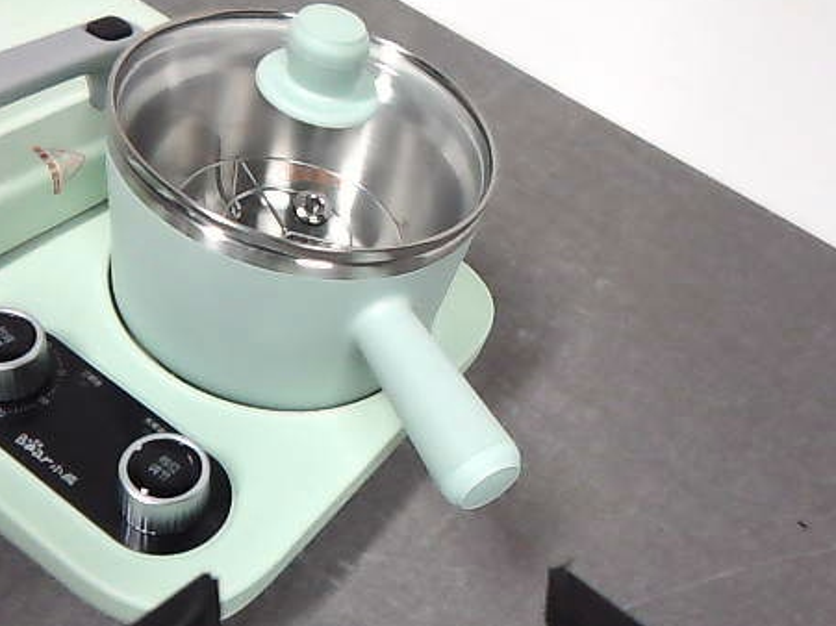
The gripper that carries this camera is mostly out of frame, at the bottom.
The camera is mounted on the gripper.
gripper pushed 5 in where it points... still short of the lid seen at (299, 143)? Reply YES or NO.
YES
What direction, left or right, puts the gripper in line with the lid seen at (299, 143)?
The answer is left.
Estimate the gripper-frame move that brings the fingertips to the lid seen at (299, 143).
The gripper should go 1.4 in left, 1.8 in up and 10.4 in forward.
